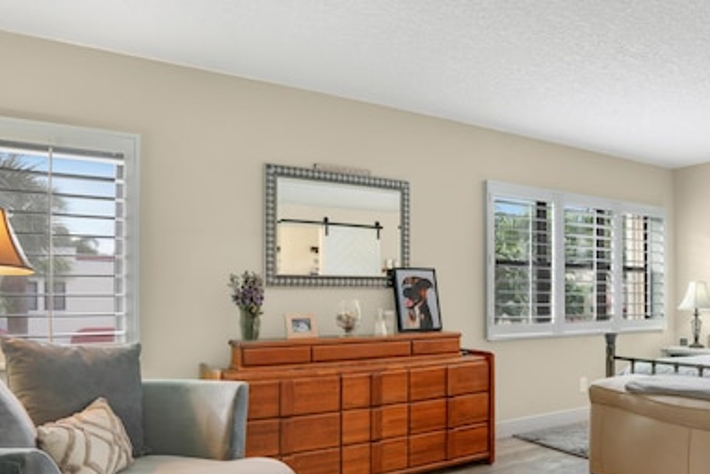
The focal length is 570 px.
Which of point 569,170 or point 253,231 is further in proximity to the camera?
point 569,170

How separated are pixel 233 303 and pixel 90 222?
2.93 feet

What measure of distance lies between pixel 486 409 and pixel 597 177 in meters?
2.68

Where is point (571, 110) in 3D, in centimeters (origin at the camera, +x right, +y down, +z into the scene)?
(159, -91, 415)

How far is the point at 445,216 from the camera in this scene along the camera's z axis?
4.38 metres

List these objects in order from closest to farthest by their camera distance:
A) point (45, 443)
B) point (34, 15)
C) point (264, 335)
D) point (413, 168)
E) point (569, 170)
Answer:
point (45, 443) < point (34, 15) < point (264, 335) < point (413, 168) < point (569, 170)

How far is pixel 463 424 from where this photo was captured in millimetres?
3671

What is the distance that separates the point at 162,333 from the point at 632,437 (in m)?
2.76

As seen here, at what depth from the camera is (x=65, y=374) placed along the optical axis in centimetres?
233

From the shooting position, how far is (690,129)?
4.48 metres

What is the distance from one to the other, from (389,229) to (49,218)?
2.08 meters

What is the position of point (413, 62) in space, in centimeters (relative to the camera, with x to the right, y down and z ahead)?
(35, -100, 341)

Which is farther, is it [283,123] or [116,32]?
[283,123]

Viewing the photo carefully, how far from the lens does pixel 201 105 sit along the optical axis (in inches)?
141

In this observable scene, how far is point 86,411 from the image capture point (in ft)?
7.27

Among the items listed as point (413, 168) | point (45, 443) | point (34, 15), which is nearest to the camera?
point (45, 443)

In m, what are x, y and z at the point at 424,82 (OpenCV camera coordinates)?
(0.46, -0.97, 3.72)

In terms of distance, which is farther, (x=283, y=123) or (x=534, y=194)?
(x=534, y=194)

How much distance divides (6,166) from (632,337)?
17.2ft

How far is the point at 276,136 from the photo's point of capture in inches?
149

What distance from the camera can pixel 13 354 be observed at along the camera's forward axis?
232cm

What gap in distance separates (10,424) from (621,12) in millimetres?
2979

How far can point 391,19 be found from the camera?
2903 mm
